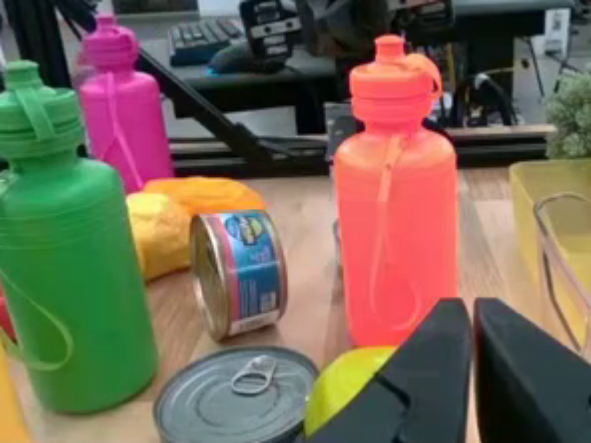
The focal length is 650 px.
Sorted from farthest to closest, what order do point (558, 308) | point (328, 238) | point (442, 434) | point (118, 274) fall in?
point (328, 238) > point (558, 308) > point (118, 274) > point (442, 434)

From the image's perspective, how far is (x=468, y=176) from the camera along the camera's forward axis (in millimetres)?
713

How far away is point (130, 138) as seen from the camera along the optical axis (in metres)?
0.64

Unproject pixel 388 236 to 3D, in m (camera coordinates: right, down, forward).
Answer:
(0.050, 0.008, 0.343)

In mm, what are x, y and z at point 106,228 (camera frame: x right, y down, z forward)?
(-100, 4, 376)

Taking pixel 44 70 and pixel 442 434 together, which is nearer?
pixel 442 434

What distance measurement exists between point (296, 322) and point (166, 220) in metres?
0.14

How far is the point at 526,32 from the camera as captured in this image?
45.37 inches

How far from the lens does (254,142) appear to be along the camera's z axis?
773mm

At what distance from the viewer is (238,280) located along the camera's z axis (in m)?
0.42

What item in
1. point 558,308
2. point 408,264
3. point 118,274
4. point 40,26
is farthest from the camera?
point 40,26

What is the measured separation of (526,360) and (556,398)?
1.0 cm

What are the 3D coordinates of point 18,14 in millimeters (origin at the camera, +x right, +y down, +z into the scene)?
(-284, -217, 737)

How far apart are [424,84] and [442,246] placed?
8.9cm

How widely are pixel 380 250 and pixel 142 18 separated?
514.0cm

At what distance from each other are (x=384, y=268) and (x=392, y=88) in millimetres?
97

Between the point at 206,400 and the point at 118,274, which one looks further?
the point at 118,274

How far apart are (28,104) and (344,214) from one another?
0.545 feet

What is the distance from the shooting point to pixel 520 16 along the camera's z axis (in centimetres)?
113.4

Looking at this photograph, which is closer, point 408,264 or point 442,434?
point 442,434

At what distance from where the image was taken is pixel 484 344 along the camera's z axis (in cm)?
8.9

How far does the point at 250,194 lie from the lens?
1.960 ft

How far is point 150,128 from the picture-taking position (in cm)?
66.1
